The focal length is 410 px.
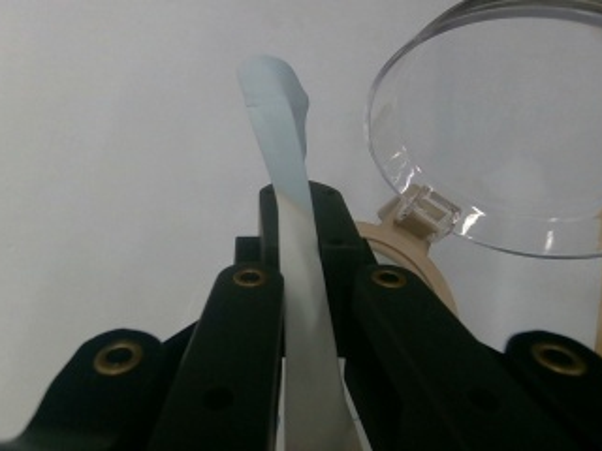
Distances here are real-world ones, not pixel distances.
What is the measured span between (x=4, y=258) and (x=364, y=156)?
0.760 ft

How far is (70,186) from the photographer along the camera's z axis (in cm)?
24.5

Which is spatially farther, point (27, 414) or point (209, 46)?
point (209, 46)

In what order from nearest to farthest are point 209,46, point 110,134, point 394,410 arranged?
point 394,410
point 110,134
point 209,46

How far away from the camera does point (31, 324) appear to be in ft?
0.733

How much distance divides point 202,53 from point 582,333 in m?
0.301

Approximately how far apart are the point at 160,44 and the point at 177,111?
5.4 cm

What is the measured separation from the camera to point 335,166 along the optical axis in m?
0.267

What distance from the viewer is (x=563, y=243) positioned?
0.126 metres

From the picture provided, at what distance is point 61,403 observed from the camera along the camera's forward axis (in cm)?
5.1

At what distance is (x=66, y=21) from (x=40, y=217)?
143 mm

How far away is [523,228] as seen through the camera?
133 mm

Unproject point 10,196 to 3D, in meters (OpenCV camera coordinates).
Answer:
(-0.181, -0.018, 0.240)

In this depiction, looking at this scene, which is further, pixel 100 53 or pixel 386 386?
pixel 100 53

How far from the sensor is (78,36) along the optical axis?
0.271 metres

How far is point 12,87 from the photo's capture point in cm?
25.7

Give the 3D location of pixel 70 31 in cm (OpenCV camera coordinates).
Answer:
(-16.1, -13.6, 27.1)
